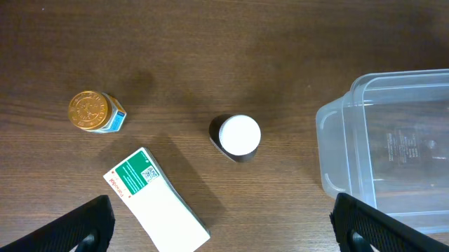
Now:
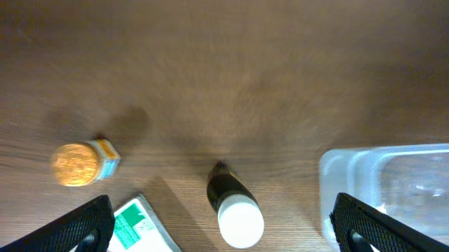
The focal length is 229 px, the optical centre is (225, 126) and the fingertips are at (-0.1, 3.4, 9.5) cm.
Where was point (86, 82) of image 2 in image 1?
[97, 49]
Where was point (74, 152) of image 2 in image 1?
[88, 98]
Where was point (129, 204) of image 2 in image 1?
[136, 151]
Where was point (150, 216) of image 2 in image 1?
[156, 165]
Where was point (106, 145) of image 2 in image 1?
[115, 101]
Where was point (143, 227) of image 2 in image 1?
[149, 173]
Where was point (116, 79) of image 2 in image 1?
[124, 46]
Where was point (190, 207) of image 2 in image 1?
[194, 162]
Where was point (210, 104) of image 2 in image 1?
[210, 67]
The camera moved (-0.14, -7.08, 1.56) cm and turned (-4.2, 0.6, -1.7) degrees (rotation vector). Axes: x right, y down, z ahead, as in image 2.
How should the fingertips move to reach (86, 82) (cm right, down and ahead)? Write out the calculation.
In image 1: (97, 49)
Lens distortion: small
Without the rotation = (97, 49) rotated by (4.2, -0.6, 1.7) degrees = (93, 25)
Shift in y = 25 − 82 = -57 px
Pixels from centre = 25 − 126 = -101 px
Depth = (focal length × move down − pixels from centre × move ahead) ÷ shift = (229 × (-7.08) − (-101) × 1.56) ÷ (-57) = (-1621.32 − (-157.56)) ÷ (-57) = -1463.76 ÷ (-57) = 25.7 cm
Right of the camera ≈ -15.8 cm
Down from the camera ≈ -5.0 cm
Offset = (right, down, depth) − fingertips = (-15.8, -5.0, 25.7) − (-0.1, 3.4, 9.5) = (-15.7, -8.4, 16.2) cm
Is that point where the fingertips would close? no
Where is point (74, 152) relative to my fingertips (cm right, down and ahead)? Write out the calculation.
In image 1: (88, 98)
Lens distortion: small
Without the rotation = (88, 98) rotated by (4.2, -0.6, 1.7) degrees = (84, 76)
Shift in y = 76 − 152 = -76 px
Pixels from centre = 76 − 126 = -50 px
Depth = (focal length × move down − pixels from centre × move ahead) ÷ shift = (229 × (-7.08) − (-50) × 1.56) ÷ (-76) = (-1621.32 − (-78)) ÷ (-76) = -1543.32 ÷ (-76) = 20.3 cm
Right of the camera ≈ -13.6 cm
Down from the camera ≈ 2.3 cm
Offset = (right, down, depth) − fingertips = (-13.6, 2.3, 20.3) − (-0.1, 3.4, 9.5) = (-13.5, -1.1, 10.8) cm
Is that point where the fingertips would close? no
